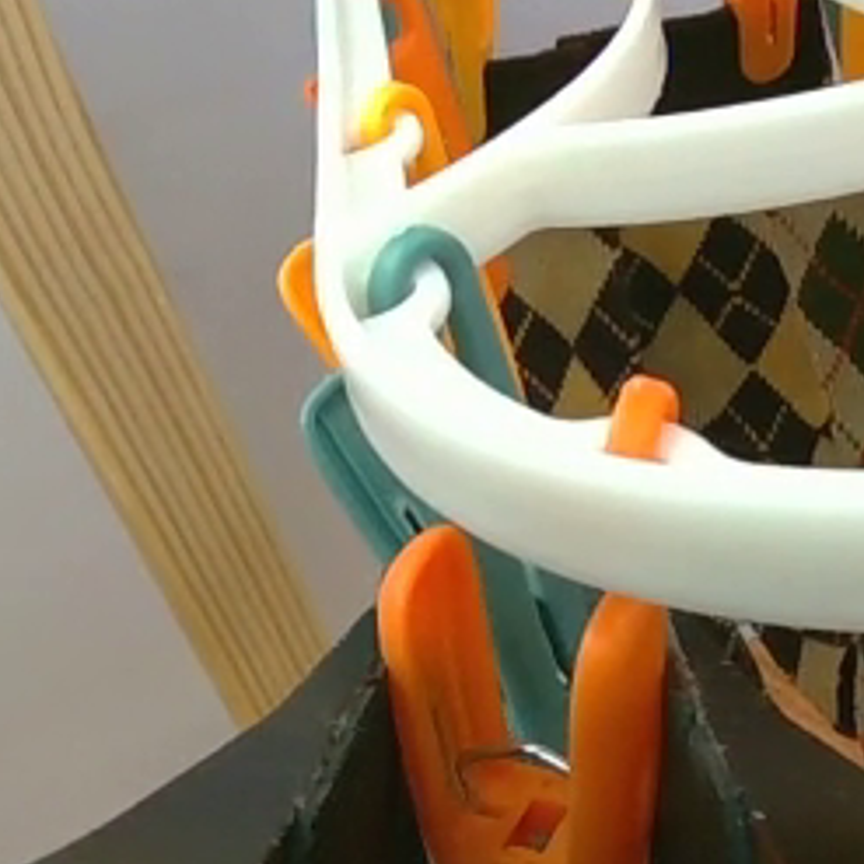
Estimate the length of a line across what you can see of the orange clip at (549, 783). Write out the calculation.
Real size ≈ 1.7 cm
Opposite edges: (411, 783), (655, 783)
Apparent size = 655 − 411 = 244 px
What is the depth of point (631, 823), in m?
0.088
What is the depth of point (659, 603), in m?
0.099
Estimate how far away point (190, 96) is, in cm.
48.6
